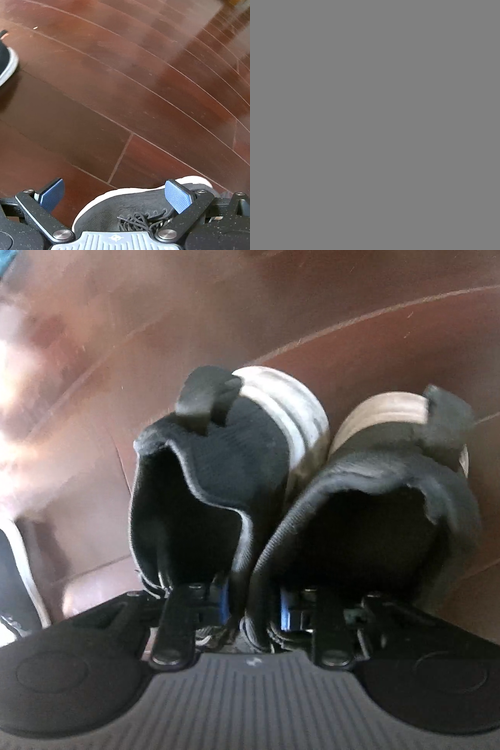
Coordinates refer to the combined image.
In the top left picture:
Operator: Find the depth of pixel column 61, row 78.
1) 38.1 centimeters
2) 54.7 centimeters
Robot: 1) 38.1 centimeters
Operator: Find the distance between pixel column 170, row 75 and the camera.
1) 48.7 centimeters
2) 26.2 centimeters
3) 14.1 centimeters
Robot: 1) 48.7 centimeters
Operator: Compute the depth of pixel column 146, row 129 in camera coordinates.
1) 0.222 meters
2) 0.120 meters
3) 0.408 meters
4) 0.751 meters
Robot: 3) 0.408 meters
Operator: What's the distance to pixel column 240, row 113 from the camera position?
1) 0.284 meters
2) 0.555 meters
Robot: 2) 0.555 meters
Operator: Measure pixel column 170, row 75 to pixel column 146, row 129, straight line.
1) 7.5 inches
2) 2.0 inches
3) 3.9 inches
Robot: 1) 7.5 inches
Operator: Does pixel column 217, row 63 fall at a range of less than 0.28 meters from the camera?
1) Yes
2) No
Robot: 2) No
